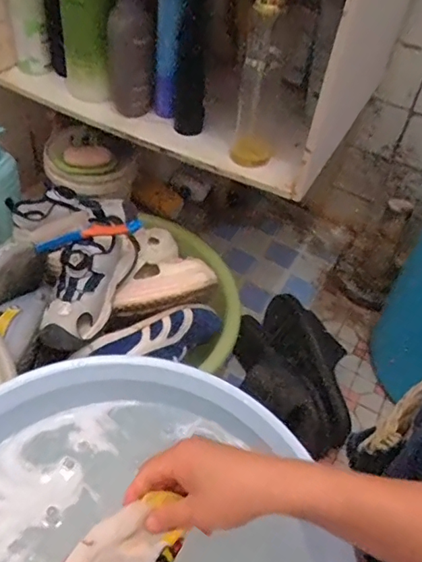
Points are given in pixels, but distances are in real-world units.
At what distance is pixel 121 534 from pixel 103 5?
69.1 centimetres

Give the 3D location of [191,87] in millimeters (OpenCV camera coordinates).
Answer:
(-29, -287, 751)

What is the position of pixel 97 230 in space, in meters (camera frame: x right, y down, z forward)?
(-0.151, -0.066, 0.659)

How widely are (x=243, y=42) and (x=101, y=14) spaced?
9.24 inches

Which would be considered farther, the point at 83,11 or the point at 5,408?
the point at 83,11

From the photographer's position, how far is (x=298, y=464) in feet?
1.20

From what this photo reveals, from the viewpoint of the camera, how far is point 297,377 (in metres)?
0.79

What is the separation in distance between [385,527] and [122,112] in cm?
71.0

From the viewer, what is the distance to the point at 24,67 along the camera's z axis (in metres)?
0.84

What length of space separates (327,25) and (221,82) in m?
0.16

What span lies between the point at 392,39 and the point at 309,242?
1.446ft

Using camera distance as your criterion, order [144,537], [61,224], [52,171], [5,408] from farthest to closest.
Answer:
[52,171] → [61,224] → [5,408] → [144,537]

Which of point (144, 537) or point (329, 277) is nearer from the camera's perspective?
point (144, 537)

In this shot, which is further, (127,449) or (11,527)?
(127,449)

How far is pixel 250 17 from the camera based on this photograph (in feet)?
2.01

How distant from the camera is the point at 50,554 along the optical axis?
421 millimetres

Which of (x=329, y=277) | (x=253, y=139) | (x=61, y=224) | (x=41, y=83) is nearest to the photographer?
(x=61, y=224)

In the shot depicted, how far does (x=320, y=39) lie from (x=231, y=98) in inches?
5.92

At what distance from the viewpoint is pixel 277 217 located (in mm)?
1195

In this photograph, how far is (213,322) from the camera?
0.79m

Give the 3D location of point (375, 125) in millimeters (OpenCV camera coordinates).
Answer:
(332, -312, 1021)

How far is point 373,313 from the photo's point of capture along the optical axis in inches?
40.75

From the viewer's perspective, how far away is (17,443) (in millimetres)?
480
